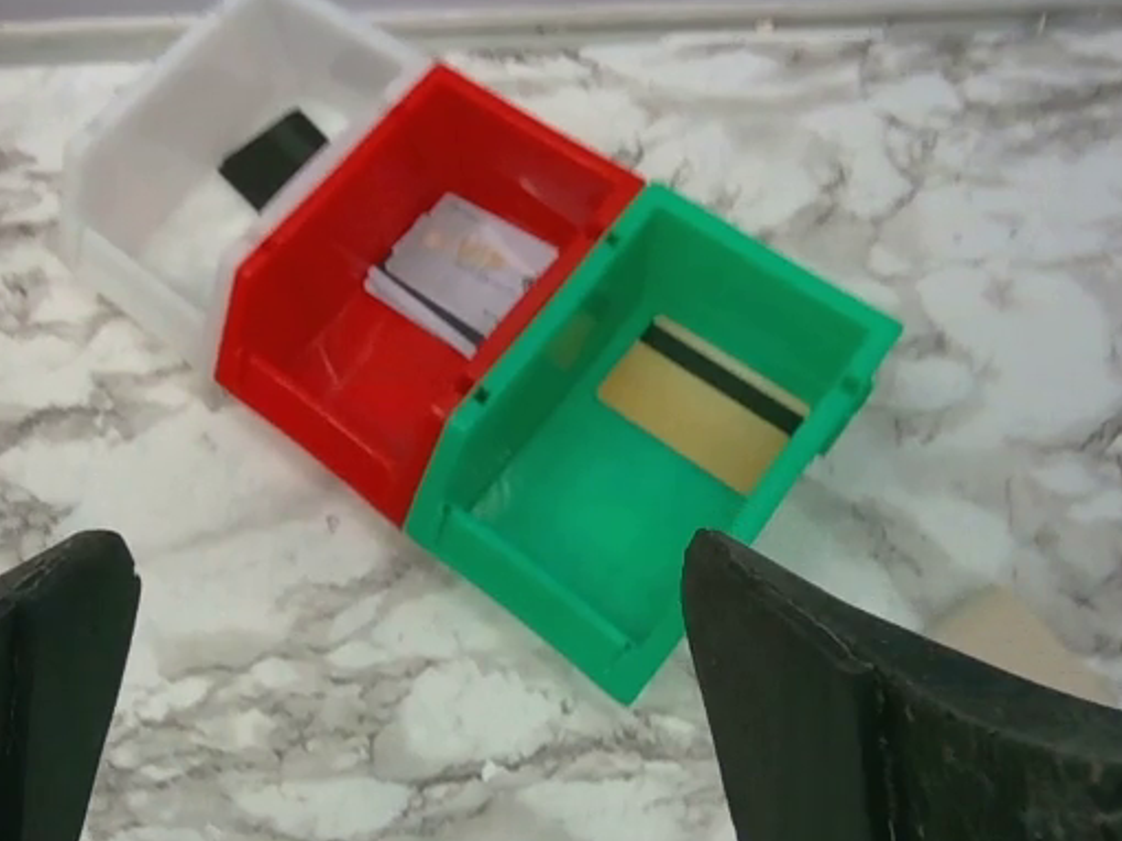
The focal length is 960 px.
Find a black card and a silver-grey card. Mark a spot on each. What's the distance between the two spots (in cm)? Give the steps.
Black card: at (271, 155), depth ≈ 53.5 cm
Silver-grey card: at (458, 267), depth ≈ 49.1 cm
Offset across the image ≈ 12.6 cm
Depth offset = 53.5 - 49.1 = 4.4 cm
Distance = sqrt(offset across the image^2 + depth offset^2) = sqrt(12.6^2 + 4.4^2) = 13.3 cm
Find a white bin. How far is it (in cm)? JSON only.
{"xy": [137, 164], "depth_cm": 49.4}
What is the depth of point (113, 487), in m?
0.48
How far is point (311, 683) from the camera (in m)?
0.43
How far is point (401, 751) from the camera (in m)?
0.41
